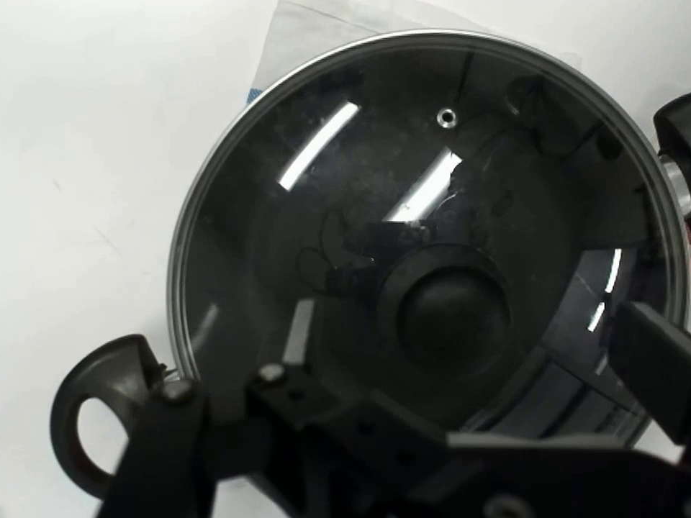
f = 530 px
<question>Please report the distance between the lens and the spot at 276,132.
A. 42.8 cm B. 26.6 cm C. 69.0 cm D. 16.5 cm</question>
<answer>B</answer>
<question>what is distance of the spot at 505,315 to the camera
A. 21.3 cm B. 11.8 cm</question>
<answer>A</answer>
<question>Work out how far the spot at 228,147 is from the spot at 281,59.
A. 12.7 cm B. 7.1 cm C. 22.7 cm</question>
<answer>A</answer>
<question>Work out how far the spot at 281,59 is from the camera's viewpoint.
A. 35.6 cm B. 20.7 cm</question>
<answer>A</answer>
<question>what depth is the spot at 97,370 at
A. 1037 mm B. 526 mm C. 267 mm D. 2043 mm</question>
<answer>C</answer>
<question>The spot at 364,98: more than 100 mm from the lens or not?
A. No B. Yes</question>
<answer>B</answer>
